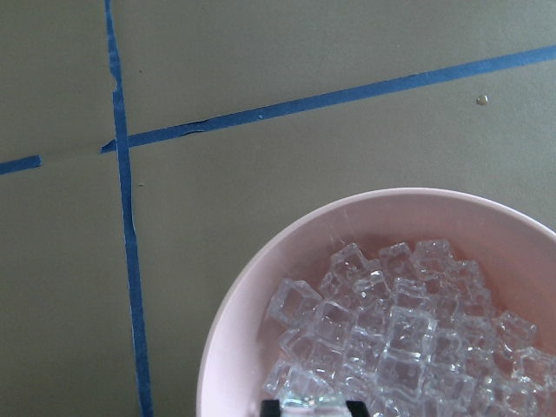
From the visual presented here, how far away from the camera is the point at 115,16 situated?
0.346m

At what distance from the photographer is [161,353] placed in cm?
29.6

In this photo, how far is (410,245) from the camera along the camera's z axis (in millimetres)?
249

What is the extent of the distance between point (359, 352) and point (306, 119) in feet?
0.564

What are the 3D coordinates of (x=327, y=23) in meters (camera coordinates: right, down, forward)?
(0.039, -0.146, 0.319)

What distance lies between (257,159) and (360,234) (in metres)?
0.108

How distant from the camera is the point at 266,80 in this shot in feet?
1.045

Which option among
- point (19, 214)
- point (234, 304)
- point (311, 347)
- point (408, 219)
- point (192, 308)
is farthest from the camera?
point (19, 214)

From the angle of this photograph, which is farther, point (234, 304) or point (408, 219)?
point (408, 219)

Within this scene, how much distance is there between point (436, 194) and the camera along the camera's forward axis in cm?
19.0

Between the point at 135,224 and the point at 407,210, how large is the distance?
0.209 metres

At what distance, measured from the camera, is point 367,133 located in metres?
0.302

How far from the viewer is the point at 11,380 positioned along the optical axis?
0.308 m

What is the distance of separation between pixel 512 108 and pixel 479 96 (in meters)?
0.024

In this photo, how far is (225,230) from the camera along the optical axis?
0.305 metres

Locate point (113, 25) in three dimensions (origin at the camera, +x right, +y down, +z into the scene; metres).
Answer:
(-0.142, -0.156, 0.345)

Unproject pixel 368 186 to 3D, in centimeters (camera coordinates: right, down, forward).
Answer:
(6.6, -1.5, 29.6)

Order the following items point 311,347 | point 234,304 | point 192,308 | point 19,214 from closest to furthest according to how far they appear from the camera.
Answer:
point 234,304, point 311,347, point 192,308, point 19,214

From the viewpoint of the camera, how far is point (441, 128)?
0.968ft

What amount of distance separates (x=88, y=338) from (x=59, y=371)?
3.3cm

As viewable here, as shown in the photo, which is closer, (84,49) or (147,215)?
(147,215)

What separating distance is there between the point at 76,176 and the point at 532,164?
1.136 feet

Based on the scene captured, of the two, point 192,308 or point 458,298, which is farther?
point 192,308
